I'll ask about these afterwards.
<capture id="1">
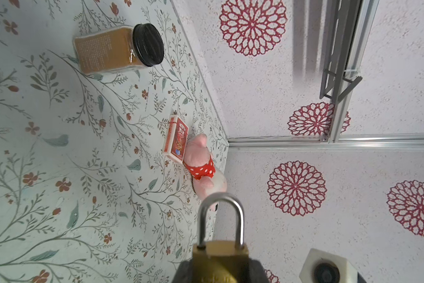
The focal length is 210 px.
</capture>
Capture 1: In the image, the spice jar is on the left.
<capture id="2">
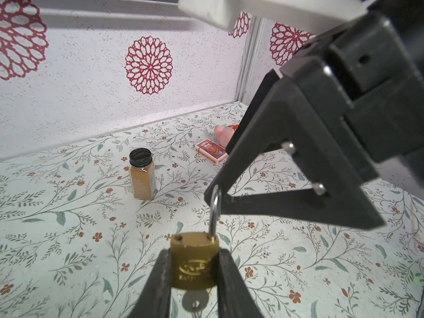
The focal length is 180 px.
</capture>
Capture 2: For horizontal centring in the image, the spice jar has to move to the right.
